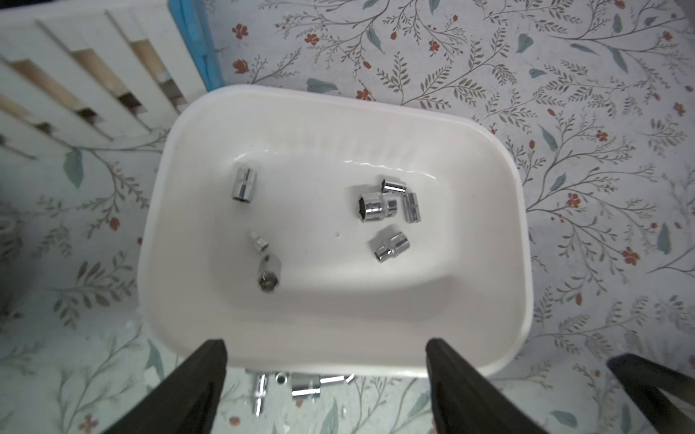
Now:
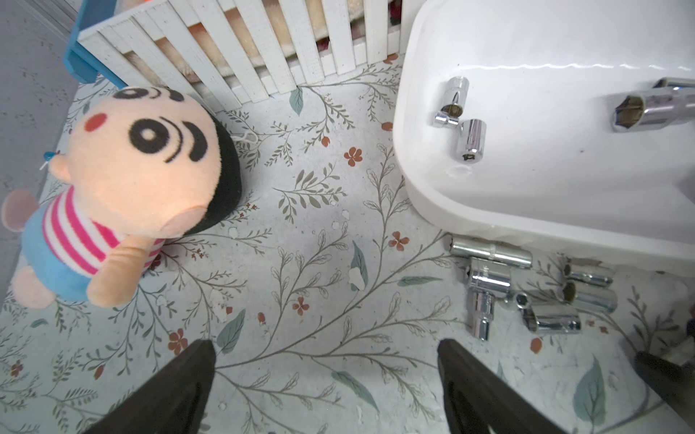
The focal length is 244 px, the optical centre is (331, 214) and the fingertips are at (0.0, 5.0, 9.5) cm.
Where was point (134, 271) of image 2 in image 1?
out of view
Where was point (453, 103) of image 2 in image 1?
[241, 196]
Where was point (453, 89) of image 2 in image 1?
[240, 181]
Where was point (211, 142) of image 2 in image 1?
out of view
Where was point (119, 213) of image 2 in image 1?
out of view
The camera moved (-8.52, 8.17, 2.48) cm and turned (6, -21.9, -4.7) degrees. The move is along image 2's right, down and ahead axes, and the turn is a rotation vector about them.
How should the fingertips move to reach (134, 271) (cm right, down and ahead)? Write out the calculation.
Same point in image 1: out of view, so can't triangulate
Depth by eye ≈ 17.3 cm
Right of the camera ≈ -13.9 cm
Down from the camera ≈ 3.8 cm
From the fingertips = (right, down, depth) − fingertips = (-13.9, 3.8, 17.3) − (0.0, 5.0, 9.5) = (-13.9, -1.2, 7.8) cm
Between the fingers? no
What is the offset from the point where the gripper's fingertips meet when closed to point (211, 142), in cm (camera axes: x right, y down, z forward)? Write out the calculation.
Same point in image 1: out of view, so can't triangulate
Depth by eye ≈ 16.7 cm
Right of the camera ≈ -8.2 cm
Down from the camera ≈ -4.6 cm
From the fingertips = (right, down, depth) − fingertips = (-8.2, -4.6, 16.7) − (0.0, 5.0, 9.5) = (-8.2, -9.6, 7.2) cm
Between the fingers? no
